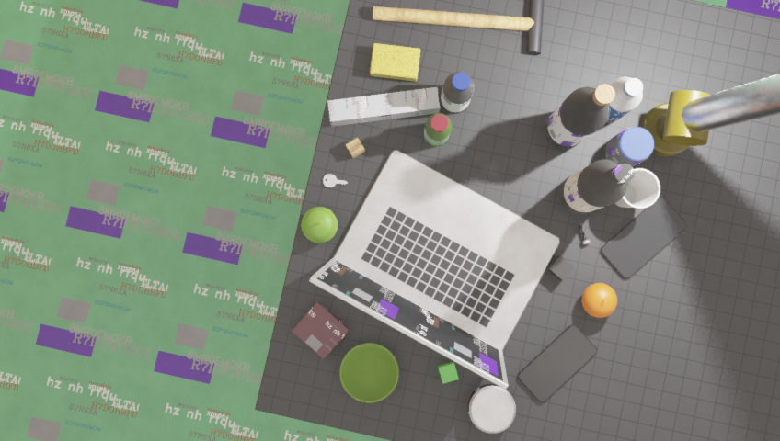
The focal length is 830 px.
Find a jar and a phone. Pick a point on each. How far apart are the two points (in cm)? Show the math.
Jar: pixel (630, 146), depth ≈ 145.6 cm
Phone: pixel (556, 363), depth ≈ 151.9 cm
Offset in the image plane ≈ 41.0 cm
Depth offset = 151.9 − 145.6 = 6.3 cm
Straight-line distance = √(offset in the image plane² + depth offset²) = √(41.0² + 6.3²) = 41.5 cm
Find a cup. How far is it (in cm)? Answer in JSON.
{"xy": [641, 190], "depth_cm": 152.0}
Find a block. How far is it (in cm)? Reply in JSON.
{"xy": [560, 267], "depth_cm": 150.8}
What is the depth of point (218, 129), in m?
2.328
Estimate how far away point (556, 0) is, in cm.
157.7
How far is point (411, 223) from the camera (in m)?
1.533
